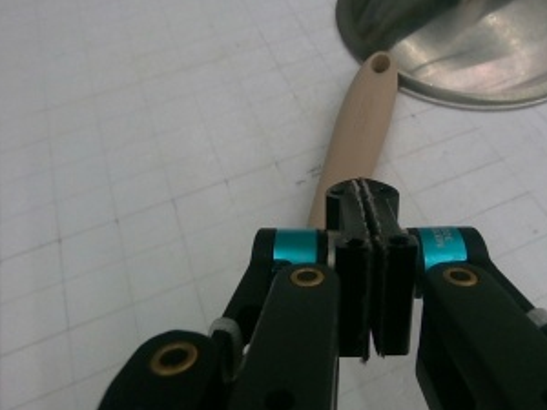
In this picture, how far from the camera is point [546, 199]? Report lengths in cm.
16 cm.

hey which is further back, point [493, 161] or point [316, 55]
Point [316, 55].

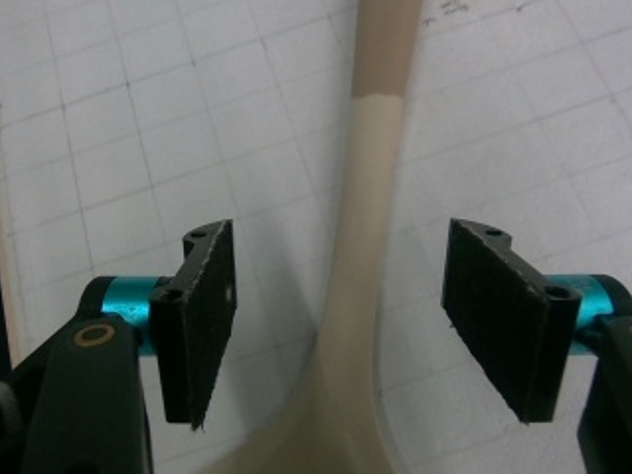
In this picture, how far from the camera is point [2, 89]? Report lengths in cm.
14 cm.

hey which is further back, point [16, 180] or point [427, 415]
Point [16, 180].

